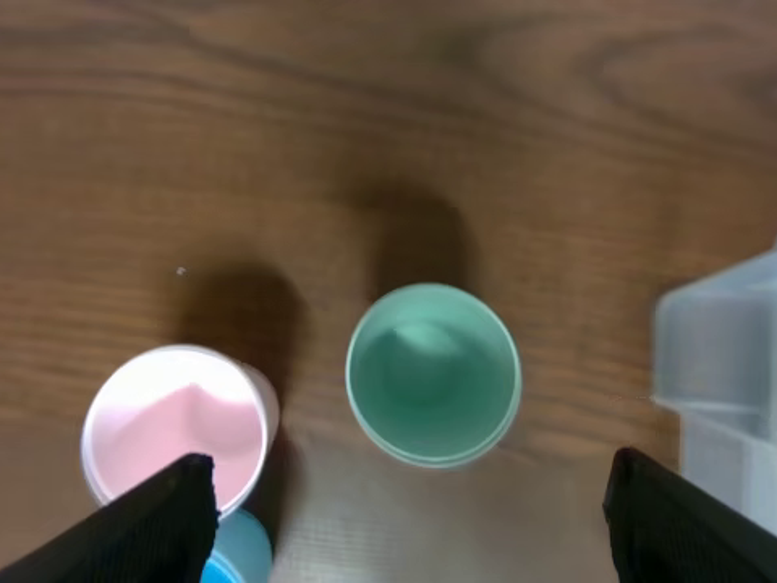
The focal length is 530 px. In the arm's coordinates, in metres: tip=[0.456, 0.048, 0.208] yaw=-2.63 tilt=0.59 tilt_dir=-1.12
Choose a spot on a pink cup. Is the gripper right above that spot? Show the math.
Pink cup: pixel (182, 402)
Going straight down, the gripper lands at: (381, 401)
Error right in the picture ≈ -0.108 m
Error up in the picture ≈ -0.001 m
Picture right, in the arm's axes = (cos(yaw), sin(yaw)) = (cos(-2.63), sin(-2.63)) = (-0.872, -0.490)
Picture up, in the arm's axes = (-sin(yaw), cos(yaw)) = (0.490, -0.872)
Move = error right × picture right + error up × picture up = -0.108 × (-0.872, -0.490) + (-0.001) × (0.490, -0.872) = (0.094, 0.054) m
Goal = tip + move = (0.456, 0.048) + (0.094, 0.054) = (0.550, 0.102) m
Length of the move = √(0.094² + 0.054²) = 0.108 m
Lined up (within 0.02 m)? 0.108 ≥ 0.02, so no
